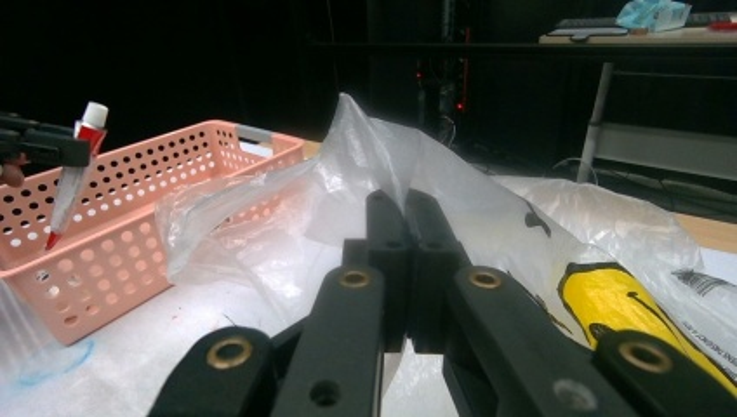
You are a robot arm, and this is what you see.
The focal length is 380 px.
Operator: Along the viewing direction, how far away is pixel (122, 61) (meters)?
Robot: 1.00
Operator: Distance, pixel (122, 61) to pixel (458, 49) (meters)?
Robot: 0.91
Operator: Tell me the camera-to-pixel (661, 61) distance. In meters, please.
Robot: 0.80
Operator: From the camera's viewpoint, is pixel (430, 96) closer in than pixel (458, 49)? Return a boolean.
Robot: False
